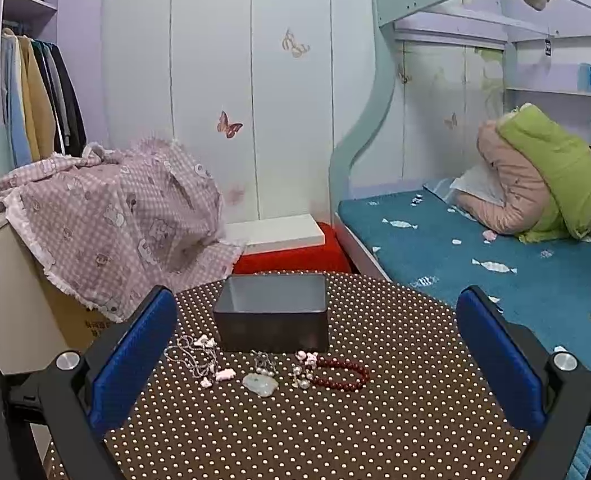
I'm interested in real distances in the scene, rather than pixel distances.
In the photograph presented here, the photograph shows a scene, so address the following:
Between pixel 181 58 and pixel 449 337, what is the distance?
158.5 centimetres

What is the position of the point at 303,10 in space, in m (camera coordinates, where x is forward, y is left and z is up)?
(1.407, -0.026, 1.096)

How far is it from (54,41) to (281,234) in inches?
58.53

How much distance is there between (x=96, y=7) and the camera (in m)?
1.174

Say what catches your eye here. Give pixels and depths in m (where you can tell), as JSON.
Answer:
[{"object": "pink checked cloth", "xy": [119, 224], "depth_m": 0.913}, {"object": "teal mattress", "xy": [568, 275], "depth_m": 0.927}, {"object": "pale green pendant", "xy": [259, 384], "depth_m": 0.379}, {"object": "dark grey open box", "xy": [272, 320], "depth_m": 0.417}, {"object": "dark red bead bracelet", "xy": [342, 374]}, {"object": "brown polka-dot cloth", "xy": [305, 454], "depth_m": 0.294}]

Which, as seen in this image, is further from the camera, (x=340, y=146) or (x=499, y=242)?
(x=340, y=146)

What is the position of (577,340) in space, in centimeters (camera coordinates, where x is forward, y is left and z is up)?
(65.3, -71.5, -29.6)

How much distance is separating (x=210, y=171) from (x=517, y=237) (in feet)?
4.748

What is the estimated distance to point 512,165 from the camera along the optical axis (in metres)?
1.210

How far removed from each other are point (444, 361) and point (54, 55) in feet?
5.662

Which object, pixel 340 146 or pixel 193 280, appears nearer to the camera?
pixel 193 280

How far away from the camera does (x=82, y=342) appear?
1109mm

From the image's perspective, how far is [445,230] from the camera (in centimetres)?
138.9

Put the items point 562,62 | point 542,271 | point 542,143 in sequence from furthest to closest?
point 562,62
point 542,143
point 542,271

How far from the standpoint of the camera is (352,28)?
1.473m

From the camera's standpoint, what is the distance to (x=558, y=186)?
1057mm

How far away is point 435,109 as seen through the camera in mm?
1698

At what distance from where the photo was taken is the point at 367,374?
1.270ft
